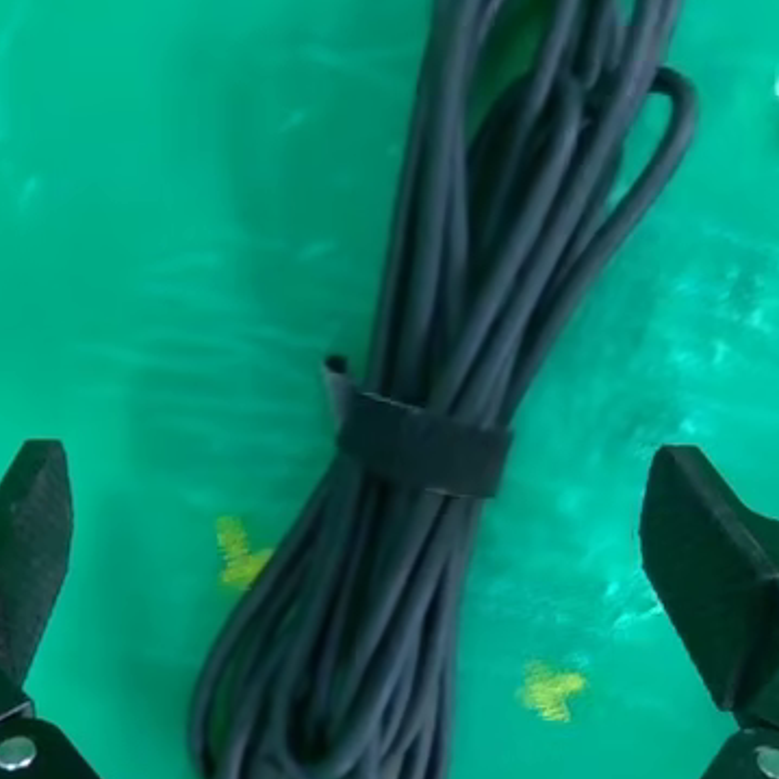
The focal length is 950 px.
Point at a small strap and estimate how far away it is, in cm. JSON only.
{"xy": [426, 445], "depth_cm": 14.8}
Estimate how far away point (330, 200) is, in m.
0.165
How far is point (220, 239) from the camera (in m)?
0.167
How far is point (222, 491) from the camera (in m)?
0.176
